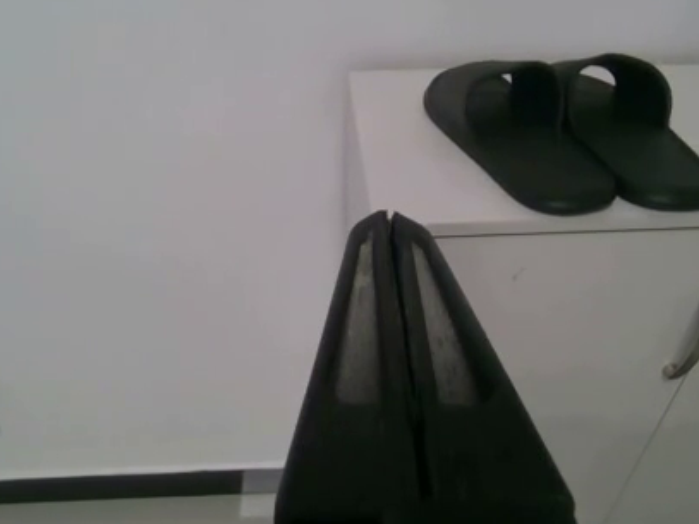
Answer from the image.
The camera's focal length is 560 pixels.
does the spot at pixel (x=146, y=136) sit closer to the lens than the spot at pixel (x=564, y=438) does
Reply YES or NO. NO.
does the spot at pixel (x=629, y=519) sit closer to the lens than the spot at pixel (x=48, y=392) does
Reply YES or NO. YES.
does the spot at pixel (x=237, y=282) sit closer to the lens than the spot at pixel (x=241, y=399) does
Reply YES or NO. YES.
How far do you reckon the spot at pixel (x=48, y=392) is from the spot at pixel (x=629, y=519)? No need to be exact. Tell me briefly. Best guess: 84 cm.
